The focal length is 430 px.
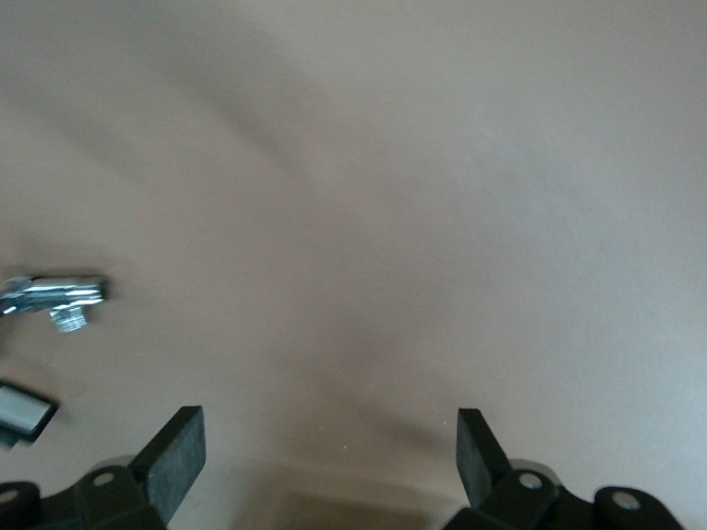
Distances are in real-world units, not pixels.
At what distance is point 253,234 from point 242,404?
165 millimetres

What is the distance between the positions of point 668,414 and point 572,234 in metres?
0.24

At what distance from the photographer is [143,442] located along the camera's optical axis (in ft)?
1.27

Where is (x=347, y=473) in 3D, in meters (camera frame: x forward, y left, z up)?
(0.425, 0.010, -0.203)

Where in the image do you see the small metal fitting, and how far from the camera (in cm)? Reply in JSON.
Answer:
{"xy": [54, 297], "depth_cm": 28.1}

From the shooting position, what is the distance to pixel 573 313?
33.1 cm

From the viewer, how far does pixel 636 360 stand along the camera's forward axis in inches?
14.25

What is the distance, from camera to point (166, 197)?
10.58 inches

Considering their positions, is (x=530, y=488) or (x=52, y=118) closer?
(x=530, y=488)

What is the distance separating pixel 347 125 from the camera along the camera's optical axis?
25.1 cm

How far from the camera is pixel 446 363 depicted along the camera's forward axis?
35.3 cm

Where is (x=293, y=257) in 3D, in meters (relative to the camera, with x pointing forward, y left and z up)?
(0.295, 0.044, 0.008)

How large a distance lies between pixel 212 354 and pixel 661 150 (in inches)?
13.56

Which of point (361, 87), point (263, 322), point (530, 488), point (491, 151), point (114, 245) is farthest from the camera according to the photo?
point (263, 322)

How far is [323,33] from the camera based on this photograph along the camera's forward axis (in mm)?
226

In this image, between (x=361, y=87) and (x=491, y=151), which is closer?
(x=361, y=87)

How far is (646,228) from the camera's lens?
0.30m

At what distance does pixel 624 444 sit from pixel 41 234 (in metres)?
0.53
